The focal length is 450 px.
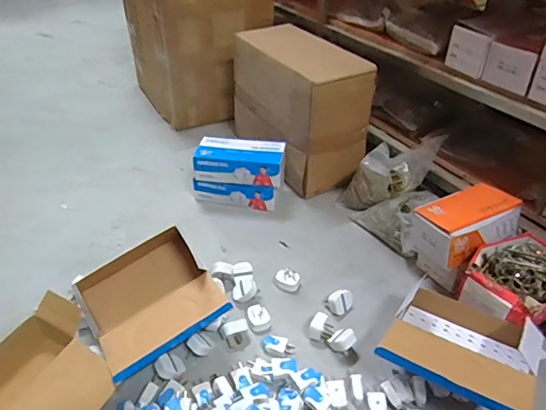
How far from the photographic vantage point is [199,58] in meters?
1.312

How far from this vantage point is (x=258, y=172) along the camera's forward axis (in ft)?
3.588

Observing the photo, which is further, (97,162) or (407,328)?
(97,162)

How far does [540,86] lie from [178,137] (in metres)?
1.005

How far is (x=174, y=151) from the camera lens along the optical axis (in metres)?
1.387

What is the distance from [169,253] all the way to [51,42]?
5.557ft

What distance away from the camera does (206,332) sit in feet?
2.773

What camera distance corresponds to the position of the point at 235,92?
135.0 cm

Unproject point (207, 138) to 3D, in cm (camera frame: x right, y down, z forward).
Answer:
(-17.1, -17.2, 116.5)

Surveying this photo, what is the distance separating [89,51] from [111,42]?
0.387ft

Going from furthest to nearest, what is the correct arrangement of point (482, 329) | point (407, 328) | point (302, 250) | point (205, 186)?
point (205, 186)
point (302, 250)
point (482, 329)
point (407, 328)

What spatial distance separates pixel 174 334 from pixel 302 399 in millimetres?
237

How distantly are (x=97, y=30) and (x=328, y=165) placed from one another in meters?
1.676

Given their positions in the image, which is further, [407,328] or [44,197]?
[44,197]

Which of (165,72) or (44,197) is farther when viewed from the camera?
(165,72)

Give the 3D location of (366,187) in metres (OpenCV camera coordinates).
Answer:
(0.228, -0.042, 1.109)

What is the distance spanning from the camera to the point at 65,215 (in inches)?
44.56

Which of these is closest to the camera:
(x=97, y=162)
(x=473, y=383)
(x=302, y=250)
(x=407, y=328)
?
(x=473, y=383)

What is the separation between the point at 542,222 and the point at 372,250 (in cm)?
34.5

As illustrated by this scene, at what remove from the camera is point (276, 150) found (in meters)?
1.113

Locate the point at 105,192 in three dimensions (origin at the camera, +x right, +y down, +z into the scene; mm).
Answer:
(-456, -34, 1212)

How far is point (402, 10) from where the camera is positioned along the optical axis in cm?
109.9

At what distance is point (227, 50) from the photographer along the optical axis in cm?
132.0
